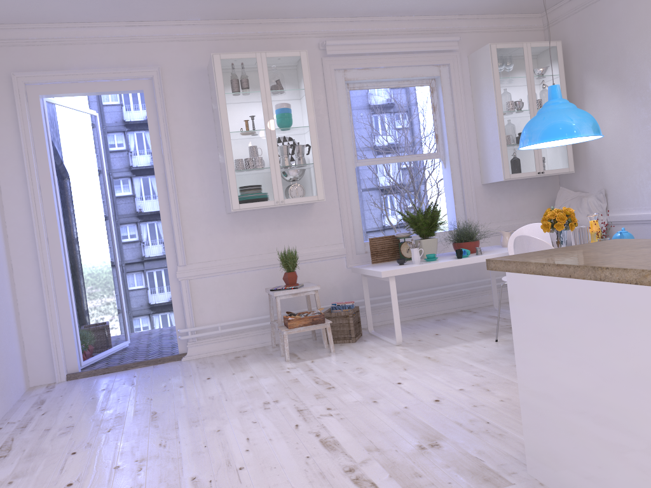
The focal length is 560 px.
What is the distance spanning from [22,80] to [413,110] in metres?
3.55

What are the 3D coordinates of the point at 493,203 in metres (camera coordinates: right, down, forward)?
(1.74, -0.42, 5.83)

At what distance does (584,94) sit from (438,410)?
3.99 metres

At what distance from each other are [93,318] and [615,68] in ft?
17.5

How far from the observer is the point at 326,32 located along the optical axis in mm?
5294

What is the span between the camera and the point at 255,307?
16.9 ft

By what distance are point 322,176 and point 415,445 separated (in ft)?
9.21

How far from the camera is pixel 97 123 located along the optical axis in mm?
5684

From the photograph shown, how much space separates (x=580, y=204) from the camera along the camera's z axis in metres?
5.64

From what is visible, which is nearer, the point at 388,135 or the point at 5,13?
the point at 5,13

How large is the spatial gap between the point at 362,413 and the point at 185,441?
0.95m

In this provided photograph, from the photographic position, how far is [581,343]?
5.96 ft

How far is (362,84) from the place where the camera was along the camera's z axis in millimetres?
5559

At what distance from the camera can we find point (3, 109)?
4.56 m

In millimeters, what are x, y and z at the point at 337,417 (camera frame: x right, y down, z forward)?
(64, 947, 3072)

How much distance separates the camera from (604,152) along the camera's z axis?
541 centimetres

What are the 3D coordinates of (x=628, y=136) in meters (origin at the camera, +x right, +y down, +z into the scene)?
(2.74, -0.98, 5.11)

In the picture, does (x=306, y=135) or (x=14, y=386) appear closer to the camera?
(x=14, y=386)

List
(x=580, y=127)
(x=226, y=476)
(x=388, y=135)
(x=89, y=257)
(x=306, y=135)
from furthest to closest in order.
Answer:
(x=388, y=135)
(x=89, y=257)
(x=306, y=135)
(x=580, y=127)
(x=226, y=476)

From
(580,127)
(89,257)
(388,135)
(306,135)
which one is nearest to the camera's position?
(580,127)

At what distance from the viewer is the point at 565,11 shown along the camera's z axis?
18.5 feet

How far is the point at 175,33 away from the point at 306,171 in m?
1.67
